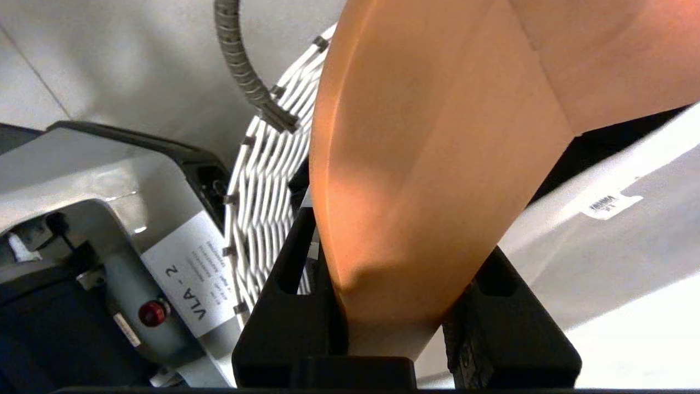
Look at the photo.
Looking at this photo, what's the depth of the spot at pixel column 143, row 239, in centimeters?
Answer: 37.7 centimeters
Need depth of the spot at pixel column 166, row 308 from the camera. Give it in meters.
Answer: 0.391 meters
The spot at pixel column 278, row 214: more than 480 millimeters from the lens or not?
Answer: no
